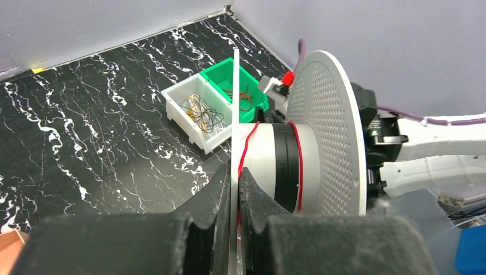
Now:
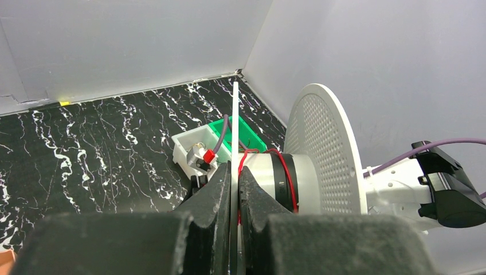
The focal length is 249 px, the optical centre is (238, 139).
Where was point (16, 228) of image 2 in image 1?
[17, 207]
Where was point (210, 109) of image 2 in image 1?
[201, 56]
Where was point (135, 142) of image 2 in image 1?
[124, 103]
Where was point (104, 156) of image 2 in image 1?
[92, 122]
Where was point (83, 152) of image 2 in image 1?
[70, 121]
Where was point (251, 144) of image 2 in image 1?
[249, 89]
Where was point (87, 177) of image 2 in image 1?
[80, 147]
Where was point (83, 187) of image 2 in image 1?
[77, 157]
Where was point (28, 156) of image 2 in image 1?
[11, 132]
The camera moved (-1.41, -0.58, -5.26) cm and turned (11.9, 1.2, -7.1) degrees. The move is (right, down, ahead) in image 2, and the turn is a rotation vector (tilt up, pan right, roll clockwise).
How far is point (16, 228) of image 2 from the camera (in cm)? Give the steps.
Match in image 1: (17, 207)
Lens distortion: small
With the camera's turn undone = (17, 207) rotated by (-11.9, -1.2, 7.1) degrees = (-20, 237)
Shift in x = -20 − 16 = -36 px
Pixels from centre = -20 − 238 = -258 px
Depth = (focal length × move right − pixels from centre × move ahead) ÷ shift = (249 × (-1.41) − (-258) × (-5.26)) ÷ (-36) = (-351.09 − 1357.08) ÷ (-36) = -1708.17 ÷ (-36) = 47.4 cm
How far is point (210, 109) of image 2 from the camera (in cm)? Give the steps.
Match in image 1: (201, 56)
Lens distortion: small
With the camera's turn undone = (201, 56) rotated by (-11.9, -1.2, 7.1) degrees = (204, 106)
Shift in x = 204 − 210 = -6 px, too small to triangulate
Estimated depth ≈ 89.1 cm
